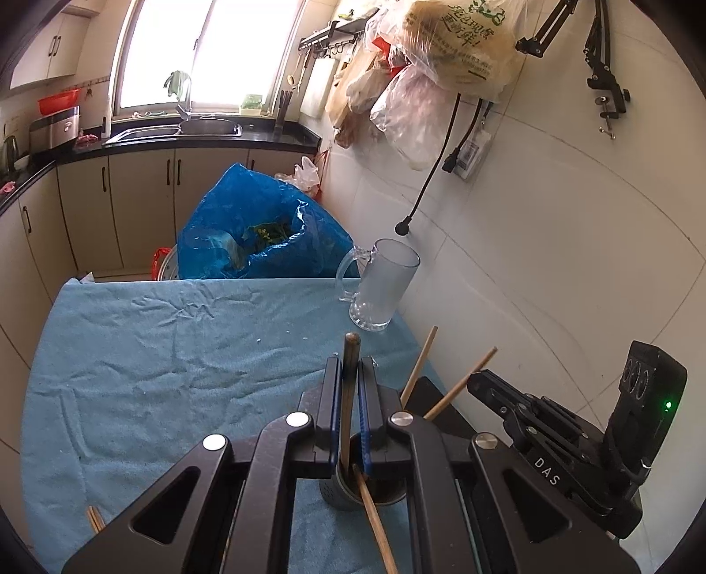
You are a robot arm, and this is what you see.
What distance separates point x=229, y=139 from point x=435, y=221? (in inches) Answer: 40.1 inches.
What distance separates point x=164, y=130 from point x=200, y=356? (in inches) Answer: 55.3 inches.
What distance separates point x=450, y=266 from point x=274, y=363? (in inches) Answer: 16.0 inches.
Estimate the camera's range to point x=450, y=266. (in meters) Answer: 0.558 meters.
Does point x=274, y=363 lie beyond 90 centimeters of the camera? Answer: No.
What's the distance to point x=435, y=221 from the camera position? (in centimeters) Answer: 58.6 centimeters.
